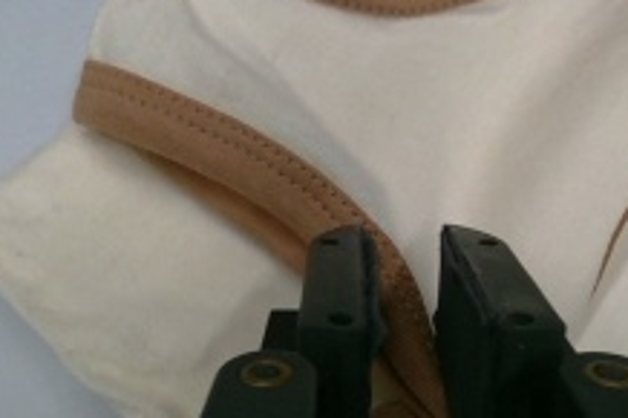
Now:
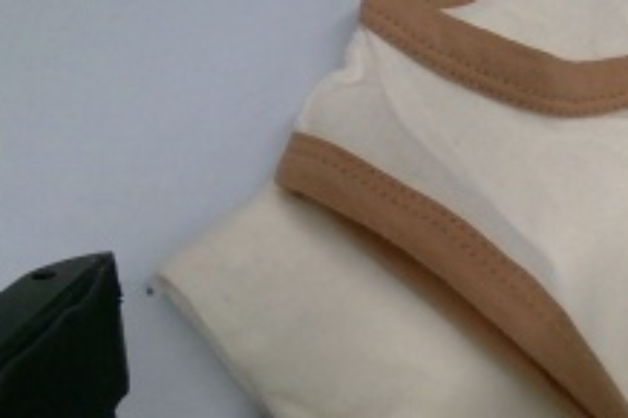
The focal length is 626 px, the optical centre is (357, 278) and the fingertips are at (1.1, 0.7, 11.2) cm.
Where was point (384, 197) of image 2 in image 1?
[190, 126]
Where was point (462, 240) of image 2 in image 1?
[278, 167]
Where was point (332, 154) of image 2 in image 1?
[128, 83]
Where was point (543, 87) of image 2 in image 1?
out of view
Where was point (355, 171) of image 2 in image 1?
[155, 100]
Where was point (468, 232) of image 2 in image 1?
[284, 157]
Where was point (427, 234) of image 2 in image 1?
[242, 164]
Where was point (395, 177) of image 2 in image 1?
[201, 102]
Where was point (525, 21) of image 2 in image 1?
out of view
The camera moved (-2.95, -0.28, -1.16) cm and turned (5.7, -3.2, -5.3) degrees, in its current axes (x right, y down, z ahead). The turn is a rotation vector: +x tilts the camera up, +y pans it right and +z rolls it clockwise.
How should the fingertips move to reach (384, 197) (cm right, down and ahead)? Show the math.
Match in image 1: (190, 126)
Lens distortion: small
With the camera's turn undone = (190, 126) rotated by (-5.7, 3.2, 5.3) degrees = (241, 179)
Shift in x = 241 - 384 = -143 px
Pixels from centre = 241 - 357 = -116 px
Depth = (focal length * move right - pixels from centre * move ahead) / shift = (626 * (-2.95) - (-116) * (-1.16)) / (-143) = (-1846.7 - 134.56) / (-143) = -1981.26 / (-143) = 13.9 cm
Right of the camera = (x - centre x) * depth / focal length = (384 - 357) * 13.9 / 626 = 0.6 cm
Down from the camera = (y - centre y) * depth / focal length = (197 - 278) * 13.9 / 626 = -1.8 cm
From the fingertips = (right, down, depth) - fingertips = (0.6, -1.8, 13.9) - (1.1, 0.7, 11.2) = (-0.5, -2.5, 2.7) cm
Between the fingers? no
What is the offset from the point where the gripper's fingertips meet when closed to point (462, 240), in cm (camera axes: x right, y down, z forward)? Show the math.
Match in image 1: (278, 167)
Lens distortion: small
With the camera's turn undone = (278, 167) rotated by (-5.7, 3.2, 5.3) degrees = (322, 226)
Shift in x = 322 - 462 = -140 px
Pixels from centre = 322 - 357 = -35 px
Depth = (focal length * move right - pixels from centre * move ahead) / shift = (626 * (-2.95) - (-35) * (-1.16)) / (-140) = (-1846.7 - 40.6) / (-140) = -1887.3 / (-140) = 13.5 cm
Right of the camera = (x - centre x) * depth / focal length = (462 - 357) * 13.5 / 626 = 2.3 cm
Down from the camera = (y - centre y) * depth / focal length = (240 - 278) * 13.5 / 626 = -0.8 cm
From the fingertips = (right, down, depth) - fingertips = (2.3, -0.8, 13.5) - (1.1, 0.7, 11.2) = (1.2, -1.5, 2.3) cm
Between the fingers? no
